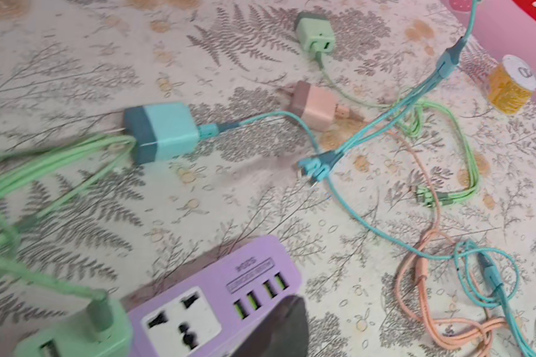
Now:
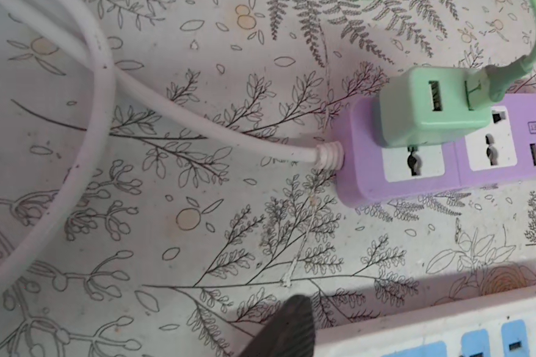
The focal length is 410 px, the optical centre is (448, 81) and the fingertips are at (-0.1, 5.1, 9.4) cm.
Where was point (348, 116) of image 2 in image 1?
out of view
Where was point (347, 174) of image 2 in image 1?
out of view
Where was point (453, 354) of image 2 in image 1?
out of view
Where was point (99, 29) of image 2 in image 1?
out of view
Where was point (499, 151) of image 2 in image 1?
[197, 331]
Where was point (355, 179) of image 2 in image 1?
out of view
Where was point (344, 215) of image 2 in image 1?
out of view
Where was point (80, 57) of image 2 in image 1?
out of view
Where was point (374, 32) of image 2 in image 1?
[32, 296]
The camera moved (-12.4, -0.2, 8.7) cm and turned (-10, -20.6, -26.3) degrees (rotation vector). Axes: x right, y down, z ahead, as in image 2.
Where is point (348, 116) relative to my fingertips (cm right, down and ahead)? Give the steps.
Same point in image 1: out of view, so can't triangulate
Depth ~ 20.0 cm
Right of the camera = (x - centre x) * depth / focal length = (348 - 448) * 20.0 / 410 = -4.9 cm
Down from the camera = (y - centre y) * depth / focal length = (116 - 81) * 20.0 / 410 = 1.7 cm
From the fingertips = (right, down, depth) - fingertips = (-4.9, 1.7, 20.0) - (-0.1, 5.1, 9.4) = (-4.8, -3.4, 10.6) cm
Between the fingers? no
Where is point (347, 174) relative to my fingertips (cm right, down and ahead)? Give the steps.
Same point in image 1: out of view, so can't triangulate
Depth ~ 20.0 cm
Right of the camera ~ -4.9 cm
Down from the camera ~ 4.2 cm
From the fingertips = (right, down, depth) - fingertips = (-4.9, 4.2, 20.0) - (-0.1, 5.1, 9.4) = (-4.8, -0.9, 10.6) cm
Between the fingers? no
